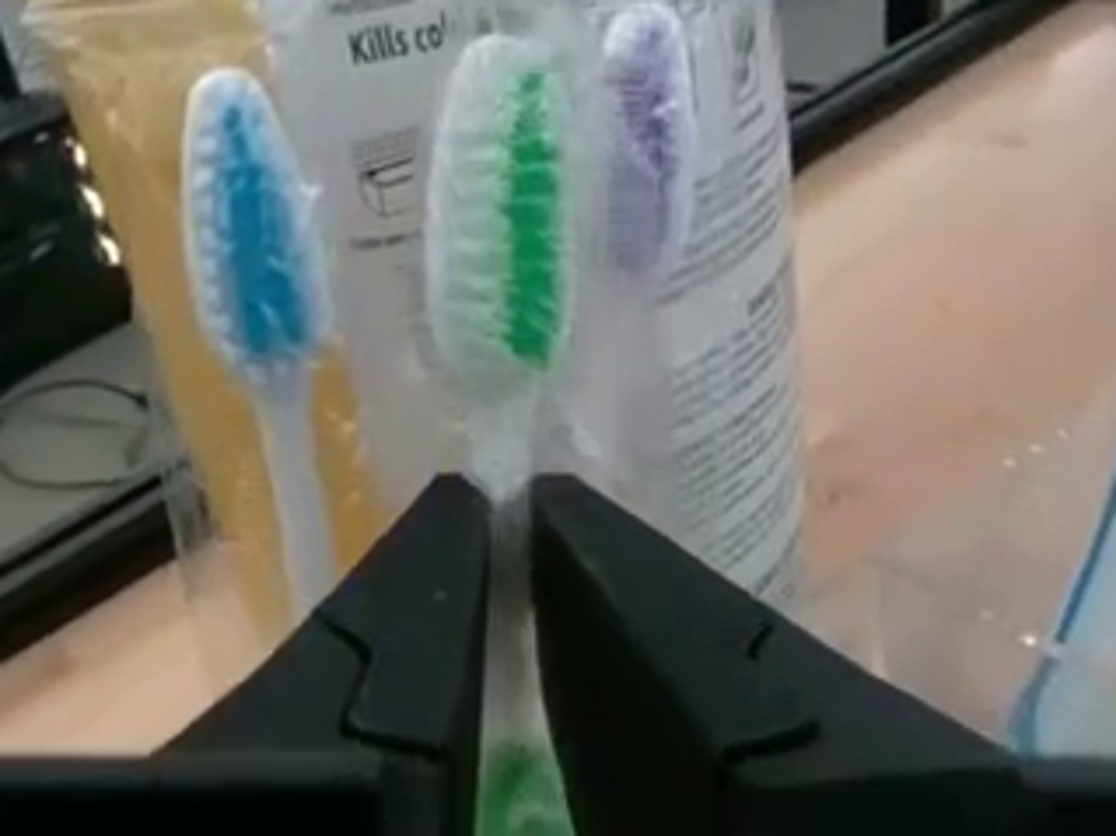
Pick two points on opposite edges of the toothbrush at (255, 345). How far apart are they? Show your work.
True size ≈ 1.3 cm
Opposite edges: (214, 353), (331, 331)
Size in the image = √((331 - 214)² + (353 - 331)²) = 119 px
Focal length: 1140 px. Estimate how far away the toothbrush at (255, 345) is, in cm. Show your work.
Distance = focal length × true size / size in the image = 1140 × 1.3 / 119 = 12.5 cm
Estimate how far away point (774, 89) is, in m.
0.149
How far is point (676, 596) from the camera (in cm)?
7.8
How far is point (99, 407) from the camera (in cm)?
218.3
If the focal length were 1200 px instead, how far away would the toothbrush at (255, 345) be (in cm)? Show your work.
Distance = focal length × true size / size in the image = 1200 × 1.3 / 119 = 13.1 cm
